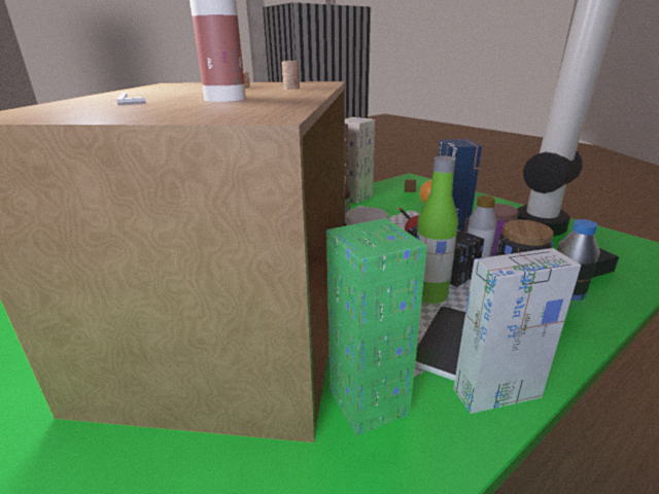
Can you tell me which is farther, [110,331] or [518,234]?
[518,234]

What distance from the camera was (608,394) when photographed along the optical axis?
1293mm

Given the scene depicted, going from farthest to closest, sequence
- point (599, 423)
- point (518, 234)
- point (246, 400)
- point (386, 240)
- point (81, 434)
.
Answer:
point (599, 423), point (518, 234), point (81, 434), point (246, 400), point (386, 240)

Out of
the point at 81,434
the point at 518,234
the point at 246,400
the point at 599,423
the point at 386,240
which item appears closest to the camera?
the point at 386,240

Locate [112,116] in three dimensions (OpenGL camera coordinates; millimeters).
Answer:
(-183, 110, -341)

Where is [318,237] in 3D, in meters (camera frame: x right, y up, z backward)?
(-0.020, 0.018, -0.744)

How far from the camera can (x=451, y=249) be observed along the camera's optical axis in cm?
62.4

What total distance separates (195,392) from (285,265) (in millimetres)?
189

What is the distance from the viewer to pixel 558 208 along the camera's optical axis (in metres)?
0.881

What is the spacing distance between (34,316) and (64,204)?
139 millimetres

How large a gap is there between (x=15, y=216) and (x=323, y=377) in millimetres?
359

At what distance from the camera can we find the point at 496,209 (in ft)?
2.532

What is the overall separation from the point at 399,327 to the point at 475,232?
0.407m

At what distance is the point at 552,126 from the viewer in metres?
0.817

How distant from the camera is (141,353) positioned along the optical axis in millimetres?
403

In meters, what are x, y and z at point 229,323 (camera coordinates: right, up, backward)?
(-0.093, -0.071, -0.373)

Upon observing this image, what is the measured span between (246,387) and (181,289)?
4.83 inches

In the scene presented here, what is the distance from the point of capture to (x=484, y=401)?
0.459m

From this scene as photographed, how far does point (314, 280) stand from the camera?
2.337 ft

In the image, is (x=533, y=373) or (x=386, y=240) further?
(x=533, y=373)

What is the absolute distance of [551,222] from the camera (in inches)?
34.15

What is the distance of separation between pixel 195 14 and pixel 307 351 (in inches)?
13.58
